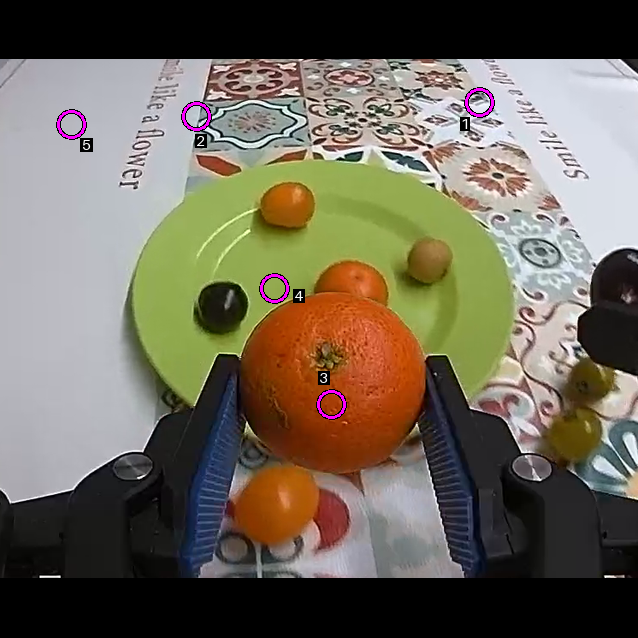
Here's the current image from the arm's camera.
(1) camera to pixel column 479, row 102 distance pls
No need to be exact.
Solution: About 0.49 metres from the camera.
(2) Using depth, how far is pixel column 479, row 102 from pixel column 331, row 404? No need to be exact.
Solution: Best guess: 0.49 metres.
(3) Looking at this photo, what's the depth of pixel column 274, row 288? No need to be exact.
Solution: Pixel column 274, row 288 sits about 0.31 metres away.
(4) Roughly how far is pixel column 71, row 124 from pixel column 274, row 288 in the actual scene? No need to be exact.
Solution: About 0.30 metres apart.
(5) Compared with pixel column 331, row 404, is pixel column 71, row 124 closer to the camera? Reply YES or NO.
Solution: NO.
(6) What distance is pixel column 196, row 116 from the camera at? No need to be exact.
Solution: Maybe 0.45 metres.
